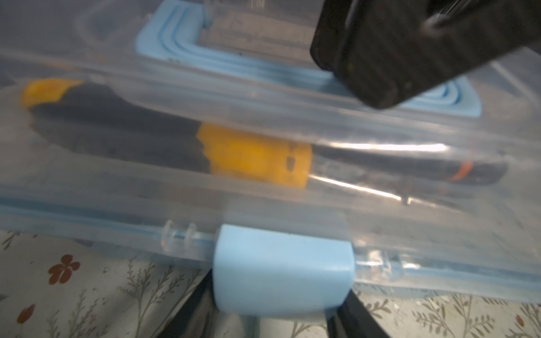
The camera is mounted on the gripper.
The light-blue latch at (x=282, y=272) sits 0.038 metres from the gripper's fingertips.
